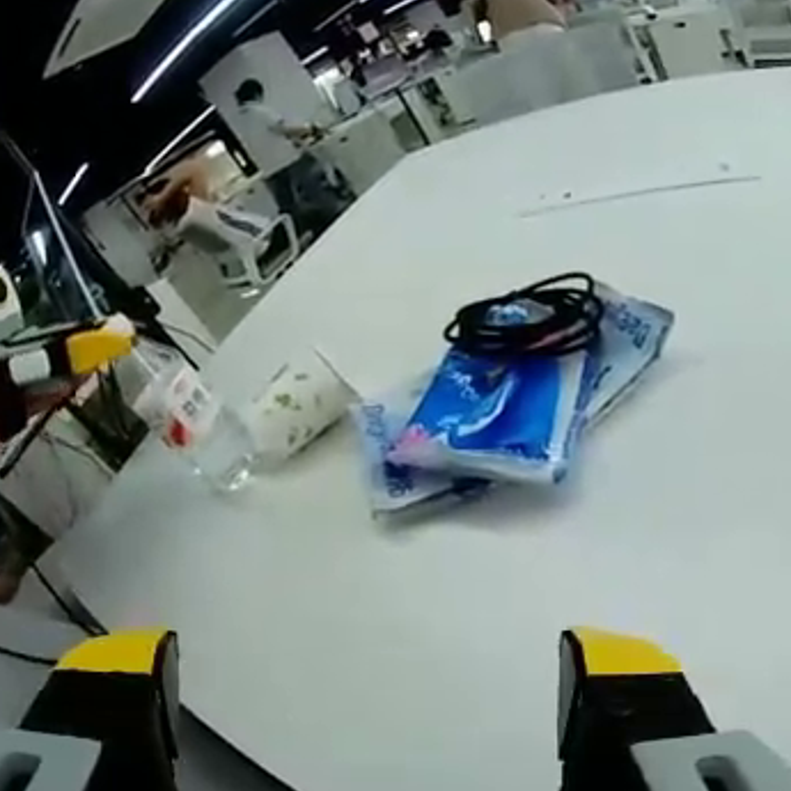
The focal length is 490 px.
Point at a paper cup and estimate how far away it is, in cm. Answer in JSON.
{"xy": [303, 400], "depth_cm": 35.9}
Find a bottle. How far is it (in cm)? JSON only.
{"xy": [166, 393], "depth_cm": 36.2}
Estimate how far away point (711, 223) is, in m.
0.31
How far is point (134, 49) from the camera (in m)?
3.15
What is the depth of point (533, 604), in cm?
20.1
